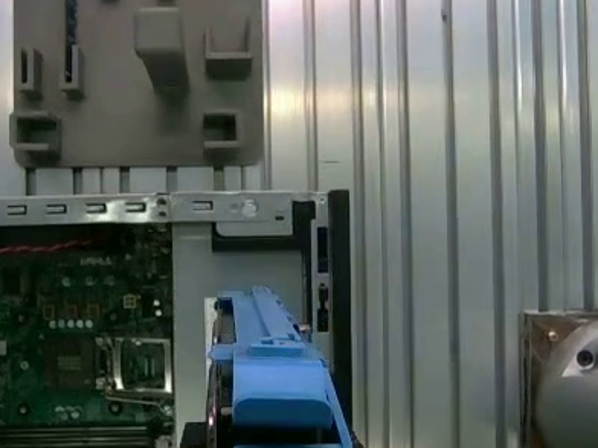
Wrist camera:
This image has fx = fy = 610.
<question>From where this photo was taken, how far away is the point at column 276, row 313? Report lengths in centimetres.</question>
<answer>around 17.0 centimetres</answer>
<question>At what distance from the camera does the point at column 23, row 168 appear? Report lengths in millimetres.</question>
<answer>around 488 millimetres</answer>
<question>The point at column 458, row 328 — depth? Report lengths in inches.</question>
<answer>around 21.3 inches</answer>
